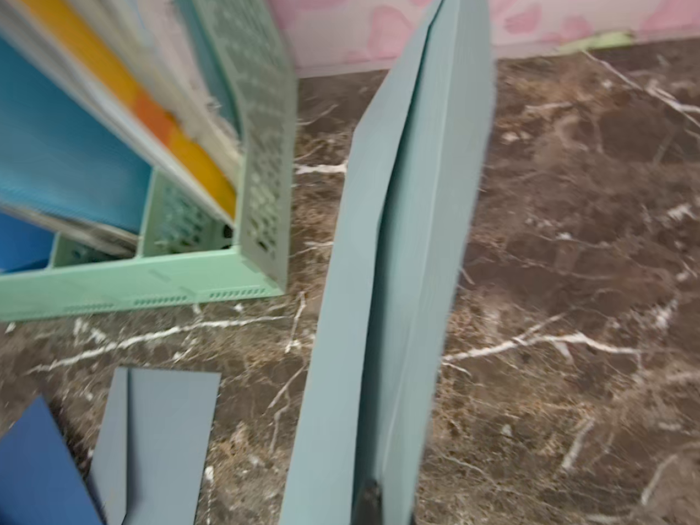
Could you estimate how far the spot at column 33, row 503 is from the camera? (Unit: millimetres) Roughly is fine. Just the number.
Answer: 339
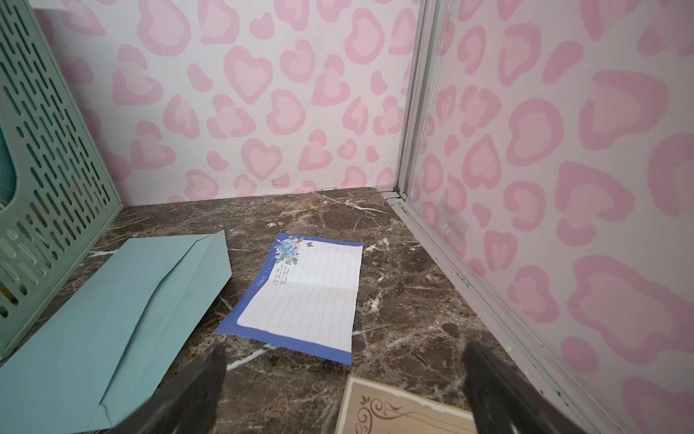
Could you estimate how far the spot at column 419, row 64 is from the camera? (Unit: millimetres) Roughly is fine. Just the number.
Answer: 446
